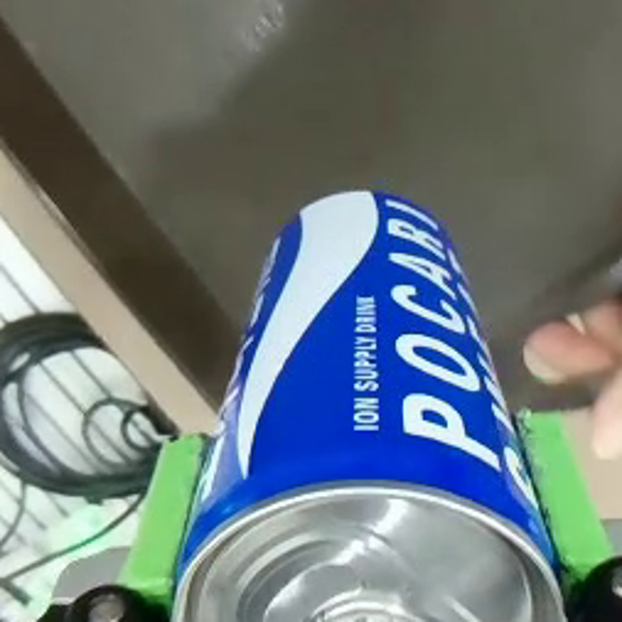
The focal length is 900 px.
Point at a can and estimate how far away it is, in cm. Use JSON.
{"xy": [372, 615], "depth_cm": 10.4}
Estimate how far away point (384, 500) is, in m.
0.102
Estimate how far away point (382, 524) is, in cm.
10.3
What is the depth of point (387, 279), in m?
0.158
